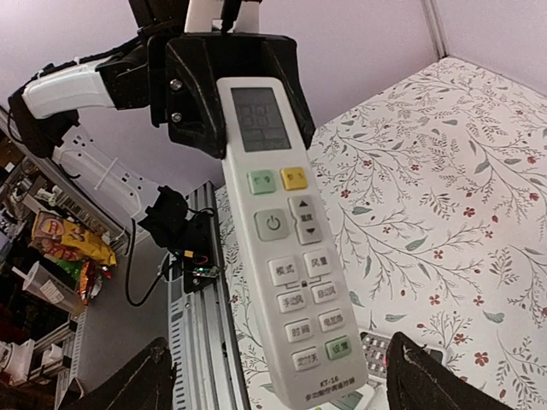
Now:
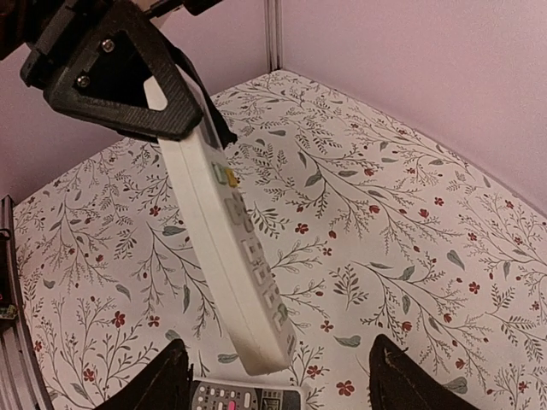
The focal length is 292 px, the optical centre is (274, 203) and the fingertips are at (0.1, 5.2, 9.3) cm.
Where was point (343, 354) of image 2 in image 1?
[486, 328]
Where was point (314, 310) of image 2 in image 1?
[471, 285]
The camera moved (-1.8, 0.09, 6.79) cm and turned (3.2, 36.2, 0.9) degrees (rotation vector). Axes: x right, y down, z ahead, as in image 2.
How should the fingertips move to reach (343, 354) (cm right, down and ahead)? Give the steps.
Same point in image 1: (486, 328)
Lens distortion: too large to triangulate
Depth by eye ≈ 25.9 cm
Right of the camera ≈ 6.8 cm
Down from the camera ≈ 15.1 cm
From the fingertips = (right, down, depth) - fingertips = (6.8, 15.1, 25.9) - (0.1, 5.2, 9.3) = (6.7, 9.9, 16.6) cm
Between the fingers? no
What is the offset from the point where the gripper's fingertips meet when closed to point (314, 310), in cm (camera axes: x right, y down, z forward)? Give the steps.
Same point in image 1: (471, 285)
Lens distortion: too large to triangulate
Depth by eye ≈ 29.3 cm
Right of the camera ≈ 4.3 cm
Down from the camera ≈ 11.3 cm
From the fingertips = (right, down, depth) - fingertips = (4.3, 11.3, 29.3) - (0.1, 5.2, 9.3) = (4.2, 6.1, 20.0) cm
Between the fingers? no
